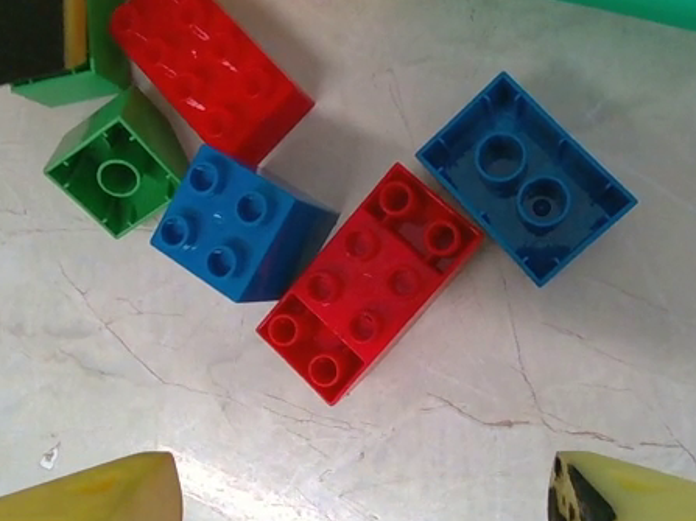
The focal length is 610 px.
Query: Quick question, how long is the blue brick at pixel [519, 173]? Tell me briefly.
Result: About 1.8 inches.
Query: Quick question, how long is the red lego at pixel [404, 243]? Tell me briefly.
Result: About 2.5 inches.
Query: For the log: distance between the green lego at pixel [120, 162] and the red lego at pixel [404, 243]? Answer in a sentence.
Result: I get 3.6 inches.
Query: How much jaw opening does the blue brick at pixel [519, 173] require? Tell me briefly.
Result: 1.2 inches, roughly.
